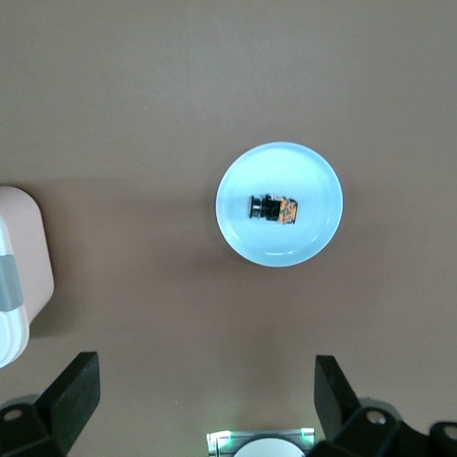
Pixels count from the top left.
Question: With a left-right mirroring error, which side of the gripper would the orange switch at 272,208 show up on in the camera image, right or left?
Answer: Left

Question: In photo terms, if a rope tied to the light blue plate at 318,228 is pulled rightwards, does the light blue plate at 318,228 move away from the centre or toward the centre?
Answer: Away from the centre

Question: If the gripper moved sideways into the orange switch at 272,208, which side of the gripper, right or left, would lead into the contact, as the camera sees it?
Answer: Right

